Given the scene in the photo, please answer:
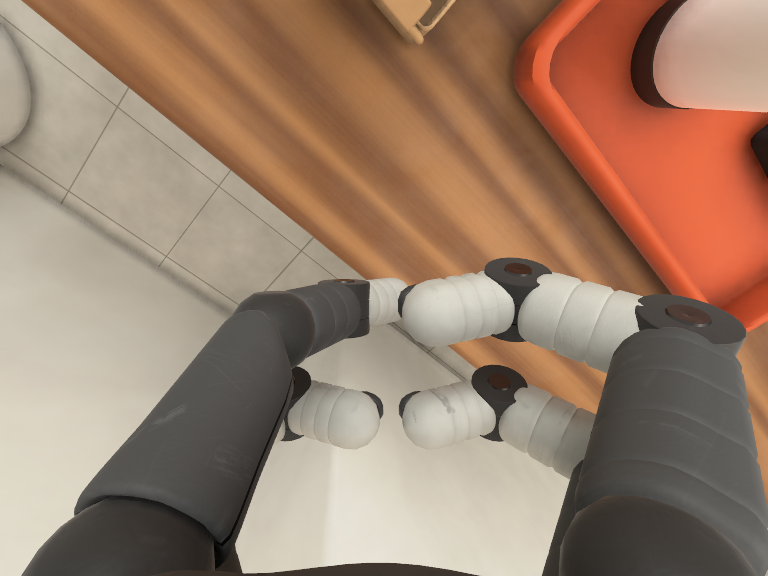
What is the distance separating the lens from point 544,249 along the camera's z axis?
352 mm

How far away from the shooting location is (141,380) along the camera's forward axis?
0.894m

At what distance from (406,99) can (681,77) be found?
179 mm

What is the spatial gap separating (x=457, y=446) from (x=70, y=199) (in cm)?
132.2

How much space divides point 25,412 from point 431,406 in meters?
0.917

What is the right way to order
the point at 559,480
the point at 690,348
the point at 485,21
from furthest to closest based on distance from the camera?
the point at 559,480 > the point at 485,21 > the point at 690,348

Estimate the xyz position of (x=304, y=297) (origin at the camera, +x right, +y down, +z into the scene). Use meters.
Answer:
(-0.019, 0.002, 0.089)

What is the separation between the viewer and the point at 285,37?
0.867ft

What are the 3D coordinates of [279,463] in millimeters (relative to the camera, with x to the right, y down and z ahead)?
(-235, 395, 841)

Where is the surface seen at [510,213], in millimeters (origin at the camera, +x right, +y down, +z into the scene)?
(113, -67, 333)

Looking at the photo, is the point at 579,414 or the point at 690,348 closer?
the point at 690,348

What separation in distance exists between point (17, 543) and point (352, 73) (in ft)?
2.707

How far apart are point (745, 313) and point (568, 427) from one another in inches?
15.70

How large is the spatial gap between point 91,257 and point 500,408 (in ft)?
4.131

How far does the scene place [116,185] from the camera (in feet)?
3.508

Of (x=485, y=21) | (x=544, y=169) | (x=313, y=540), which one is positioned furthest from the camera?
(x=313, y=540)

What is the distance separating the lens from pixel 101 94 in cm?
96.3

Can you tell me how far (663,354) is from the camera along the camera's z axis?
6.2 centimetres

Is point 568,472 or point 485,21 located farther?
point 485,21

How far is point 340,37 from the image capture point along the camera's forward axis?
266 millimetres

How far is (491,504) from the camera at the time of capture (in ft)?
3.214

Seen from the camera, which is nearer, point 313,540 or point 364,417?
point 364,417

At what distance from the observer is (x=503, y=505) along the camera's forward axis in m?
1.022
